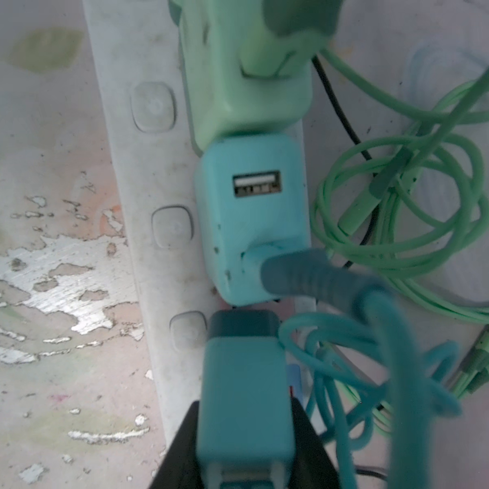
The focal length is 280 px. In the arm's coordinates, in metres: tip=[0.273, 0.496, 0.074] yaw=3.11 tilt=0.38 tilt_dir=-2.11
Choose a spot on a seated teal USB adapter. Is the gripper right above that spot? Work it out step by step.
Seated teal USB adapter: at (249, 179)
Going straight down, the gripper lands at: (238, 413)
Offset right in the picture ~ 0.000 m
Offset up in the picture ~ 0.071 m
Picture right, in the arm's axes = (cos(yaw), sin(yaw)) = (cos(3.11), sin(3.11)) = (-1.000, 0.032)
Picture up, in the arm's axes = (-sin(yaw), cos(yaw)) = (-0.032, -1.000)
Move = offset right * picture right + offset up * picture up = 0.000 * (-1.000, 0.032) + 0.071 * (-0.032, -1.000) = (-0.002, -0.071) m
Target = tip + move = (0.273, 0.496) + (-0.002, -0.071) = (0.271, 0.425) m
Distance to move = sqrt((-0.002)**2 + (-0.071)**2) = 0.071 m
Lined up (within 0.02 m)? 0.071 >= 0.02, so no
